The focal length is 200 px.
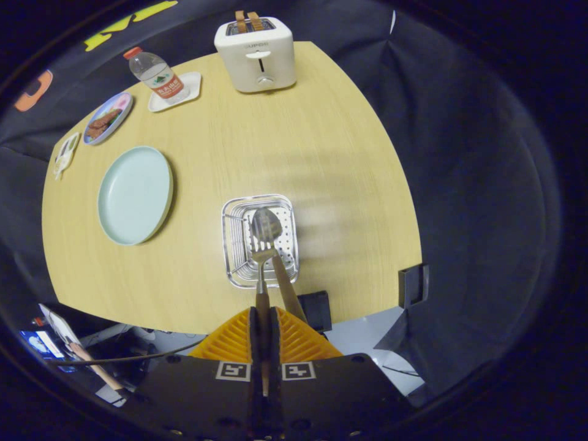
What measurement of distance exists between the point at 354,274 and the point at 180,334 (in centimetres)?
157.2

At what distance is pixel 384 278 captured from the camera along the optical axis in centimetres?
29.9

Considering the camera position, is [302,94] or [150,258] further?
[302,94]

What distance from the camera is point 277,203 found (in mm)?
299

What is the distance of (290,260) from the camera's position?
290mm

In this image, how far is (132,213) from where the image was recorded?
29.1cm

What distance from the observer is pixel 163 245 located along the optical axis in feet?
0.96

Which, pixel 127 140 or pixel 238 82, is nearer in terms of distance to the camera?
pixel 238 82

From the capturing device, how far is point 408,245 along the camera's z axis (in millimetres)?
304

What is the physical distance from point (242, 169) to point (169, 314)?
342 millimetres

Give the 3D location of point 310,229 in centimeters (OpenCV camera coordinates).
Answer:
(2.6, 1.5, 30.1)

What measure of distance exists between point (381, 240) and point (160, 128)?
50.2cm

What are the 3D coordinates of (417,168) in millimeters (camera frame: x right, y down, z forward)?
(390, -185, 503)

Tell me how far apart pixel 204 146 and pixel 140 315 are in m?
0.43

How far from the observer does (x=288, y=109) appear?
31.9 cm

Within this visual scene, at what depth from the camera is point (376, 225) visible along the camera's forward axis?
0.30 m

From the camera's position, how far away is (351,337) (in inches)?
43.64

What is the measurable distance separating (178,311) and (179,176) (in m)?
0.29

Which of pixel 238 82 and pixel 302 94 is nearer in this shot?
pixel 238 82

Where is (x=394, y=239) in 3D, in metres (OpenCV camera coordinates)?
(0.174, 0.035, 0.305)

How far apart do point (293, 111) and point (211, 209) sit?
25.8 cm
